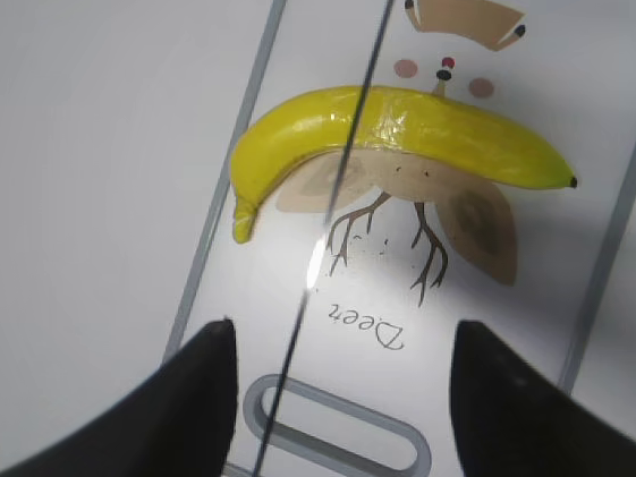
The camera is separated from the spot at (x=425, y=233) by 314 millimetres.
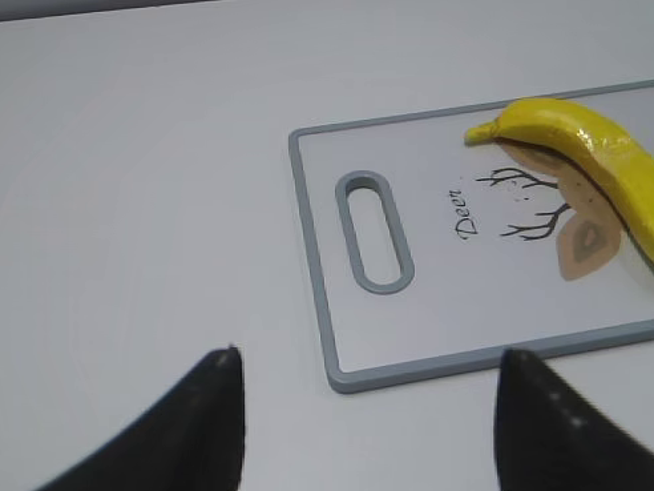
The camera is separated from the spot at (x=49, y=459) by 372 millimetres.
